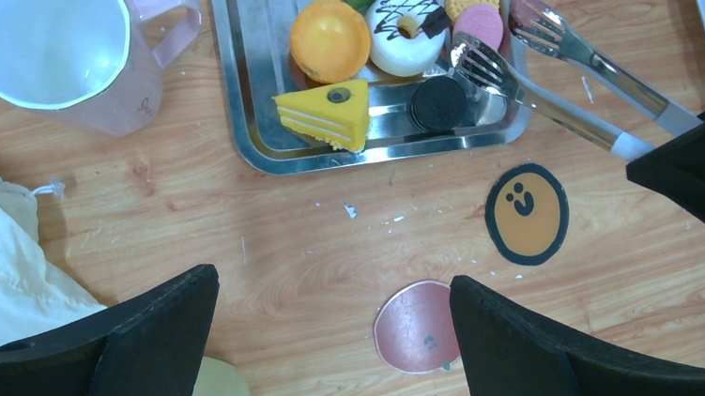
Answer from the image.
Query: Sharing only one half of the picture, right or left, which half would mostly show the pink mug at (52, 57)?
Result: left
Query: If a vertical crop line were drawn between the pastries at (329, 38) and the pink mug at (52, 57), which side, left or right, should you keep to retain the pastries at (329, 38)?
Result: right
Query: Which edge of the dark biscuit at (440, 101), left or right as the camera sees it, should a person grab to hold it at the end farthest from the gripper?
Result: right
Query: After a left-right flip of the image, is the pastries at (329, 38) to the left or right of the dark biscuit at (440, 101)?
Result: right
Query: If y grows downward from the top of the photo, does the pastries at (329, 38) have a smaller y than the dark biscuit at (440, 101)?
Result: yes
